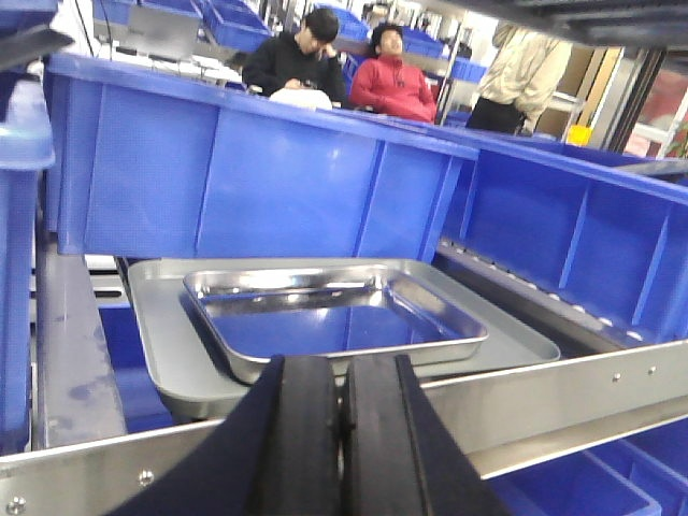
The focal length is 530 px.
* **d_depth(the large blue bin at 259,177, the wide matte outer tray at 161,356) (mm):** 171
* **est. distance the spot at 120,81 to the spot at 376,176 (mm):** 292
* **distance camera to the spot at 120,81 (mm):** 449
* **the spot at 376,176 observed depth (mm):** 619
